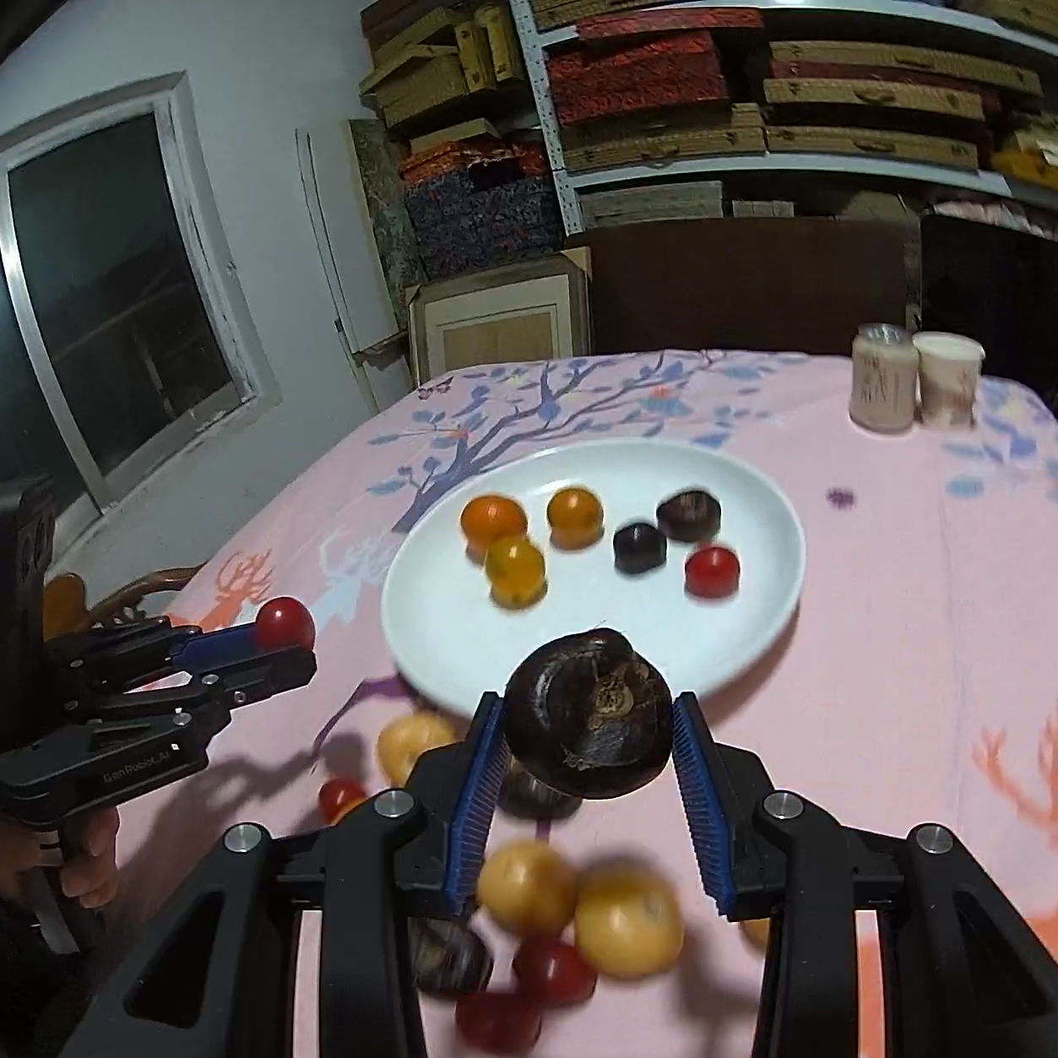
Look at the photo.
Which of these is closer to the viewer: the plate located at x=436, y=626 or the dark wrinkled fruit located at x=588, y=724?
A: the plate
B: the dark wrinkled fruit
B
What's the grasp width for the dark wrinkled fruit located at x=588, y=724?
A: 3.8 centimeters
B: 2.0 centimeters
A
